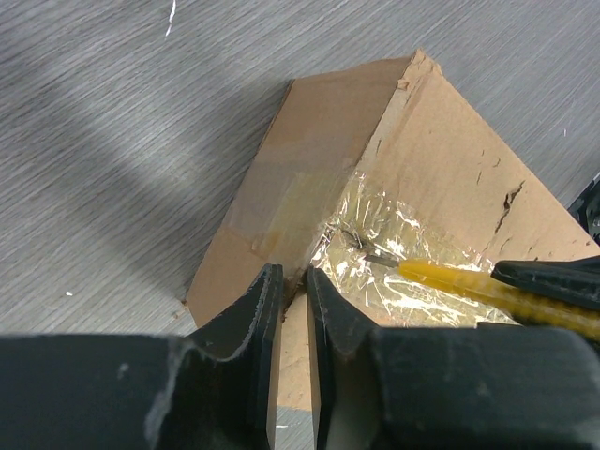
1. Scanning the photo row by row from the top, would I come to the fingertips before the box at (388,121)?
no
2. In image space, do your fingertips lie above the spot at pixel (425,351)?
yes
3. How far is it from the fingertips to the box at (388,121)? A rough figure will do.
approximately 7 centimetres
